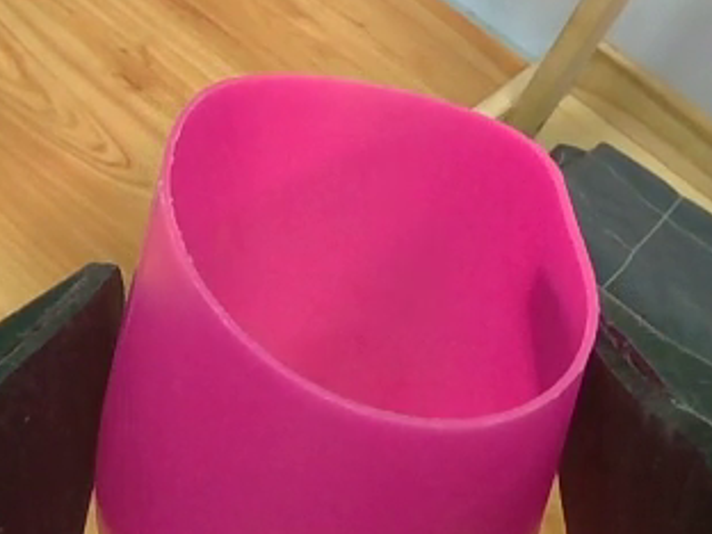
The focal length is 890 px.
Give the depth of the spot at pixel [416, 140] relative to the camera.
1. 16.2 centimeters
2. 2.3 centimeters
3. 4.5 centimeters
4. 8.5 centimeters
1
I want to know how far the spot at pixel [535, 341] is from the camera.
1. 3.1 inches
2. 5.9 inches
2
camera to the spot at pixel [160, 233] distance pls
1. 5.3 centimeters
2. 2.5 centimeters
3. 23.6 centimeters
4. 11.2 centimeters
4
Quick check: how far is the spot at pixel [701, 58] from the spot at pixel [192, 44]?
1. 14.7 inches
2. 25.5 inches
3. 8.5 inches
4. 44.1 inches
1
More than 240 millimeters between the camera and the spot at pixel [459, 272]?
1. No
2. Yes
1
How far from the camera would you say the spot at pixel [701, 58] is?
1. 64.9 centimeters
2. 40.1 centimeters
1
